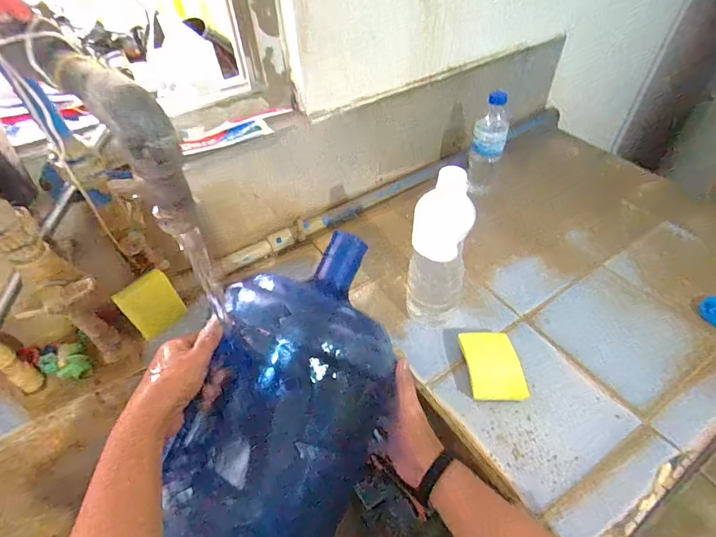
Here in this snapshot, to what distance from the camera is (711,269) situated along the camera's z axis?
40.99 inches

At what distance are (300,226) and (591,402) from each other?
1.750 ft

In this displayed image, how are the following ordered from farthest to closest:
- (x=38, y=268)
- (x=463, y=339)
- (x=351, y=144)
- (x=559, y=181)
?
(x=559, y=181), (x=351, y=144), (x=463, y=339), (x=38, y=268)

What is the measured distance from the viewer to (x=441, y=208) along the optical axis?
1.570 ft

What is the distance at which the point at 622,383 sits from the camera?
2.123 ft

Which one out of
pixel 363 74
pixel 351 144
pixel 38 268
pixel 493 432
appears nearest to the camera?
pixel 38 268

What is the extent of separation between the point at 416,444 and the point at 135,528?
0.277m

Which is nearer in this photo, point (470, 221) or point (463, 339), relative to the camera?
point (470, 221)

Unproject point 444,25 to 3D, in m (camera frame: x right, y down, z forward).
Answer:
(0.152, -0.427, 0.702)

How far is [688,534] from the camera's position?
1063mm

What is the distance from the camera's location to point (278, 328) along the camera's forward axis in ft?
1.453

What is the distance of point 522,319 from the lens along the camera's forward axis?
2.037ft

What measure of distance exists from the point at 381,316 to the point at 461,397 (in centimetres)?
17.9

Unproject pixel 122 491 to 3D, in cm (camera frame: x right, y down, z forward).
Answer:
(-17.5, 16.6, 29.8)

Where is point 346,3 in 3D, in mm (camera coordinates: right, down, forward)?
(-17, -393, 594)

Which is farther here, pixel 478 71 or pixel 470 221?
pixel 478 71

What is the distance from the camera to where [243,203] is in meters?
0.676

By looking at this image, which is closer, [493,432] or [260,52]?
[493,432]

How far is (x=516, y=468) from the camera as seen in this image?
0.487 m

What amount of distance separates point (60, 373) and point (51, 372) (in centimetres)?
3.0

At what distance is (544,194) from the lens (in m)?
1.146

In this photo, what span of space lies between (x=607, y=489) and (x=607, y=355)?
0.255m

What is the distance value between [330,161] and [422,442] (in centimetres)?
49.5
